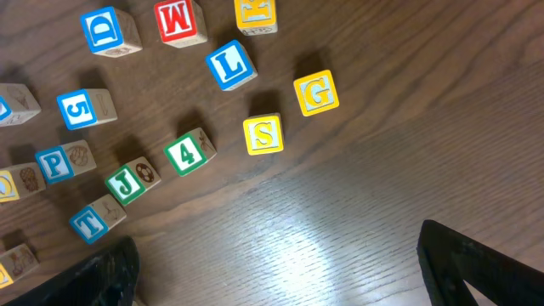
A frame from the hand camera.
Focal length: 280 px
Prompt: If the small wooden cube at (19,106) were moved farther out on its current side of the gripper, which way would it go in the image, right or left?
(1) right
(2) left
Response: 2

Prompt: If the image is given a quarter turn clockwise, would the small wooden cube at (19,106) end up below or above the yellow cube at (314,86)?
(1) below
(2) above
Response: 2

Prompt: For a viewer looking at a mirror reflection of this photo, which item sits on the left-hand side, the red-lettered cube at (184,37) or the yellow cube at (314,86)?
(1) the yellow cube
(2) the red-lettered cube
Response: 1

Prompt: Counting pixel rows from the top of the image, which of the small wooden cube at (19,106) or the red-lettered cube at (184,37) has the higher row index?
(1) the red-lettered cube
(2) the small wooden cube
Response: 2

